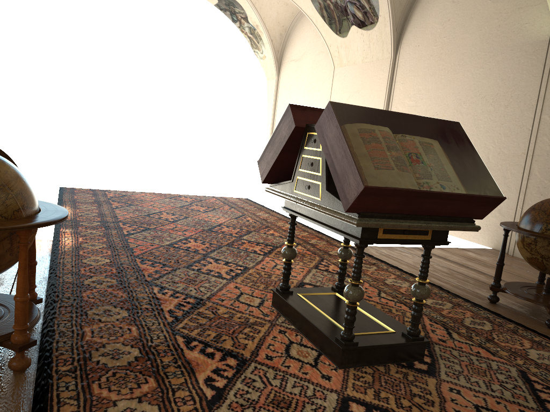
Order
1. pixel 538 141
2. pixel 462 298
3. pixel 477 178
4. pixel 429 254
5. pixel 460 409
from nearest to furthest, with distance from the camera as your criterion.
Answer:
pixel 460 409
pixel 477 178
pixel 429 254
pixel 462 298
pixel 538 141

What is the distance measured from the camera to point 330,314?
417cm

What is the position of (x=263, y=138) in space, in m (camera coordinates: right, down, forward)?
(-0.51, -3.40, 20.91)

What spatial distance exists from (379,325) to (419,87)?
923 cm

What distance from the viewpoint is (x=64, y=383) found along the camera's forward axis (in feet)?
9.61

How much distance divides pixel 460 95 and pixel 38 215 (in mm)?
9769

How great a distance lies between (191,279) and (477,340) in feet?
9.72

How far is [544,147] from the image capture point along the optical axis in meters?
8.57

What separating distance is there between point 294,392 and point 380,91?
11384 millimetres

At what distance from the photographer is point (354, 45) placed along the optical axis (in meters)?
14.2

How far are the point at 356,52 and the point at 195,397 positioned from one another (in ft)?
42.9

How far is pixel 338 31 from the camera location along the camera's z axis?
14539mm

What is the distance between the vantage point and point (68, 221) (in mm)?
7454

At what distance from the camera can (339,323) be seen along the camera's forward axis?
3983 millimetres

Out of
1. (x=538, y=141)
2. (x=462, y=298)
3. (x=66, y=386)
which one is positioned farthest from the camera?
(x=538, y=141)

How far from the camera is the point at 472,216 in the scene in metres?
3.61

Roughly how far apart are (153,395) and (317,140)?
2.19 meters

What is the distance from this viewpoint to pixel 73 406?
2.72 metres

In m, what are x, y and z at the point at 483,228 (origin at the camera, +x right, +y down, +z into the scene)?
(4.32, 0.28, 9.86)

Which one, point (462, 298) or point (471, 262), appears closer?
point (462, 298)

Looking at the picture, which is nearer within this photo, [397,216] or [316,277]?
[397,216]

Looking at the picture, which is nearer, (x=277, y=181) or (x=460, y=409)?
(x=460, y=409)

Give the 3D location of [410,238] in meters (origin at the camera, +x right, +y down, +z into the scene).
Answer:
(1.02, 0.18, 3.57)
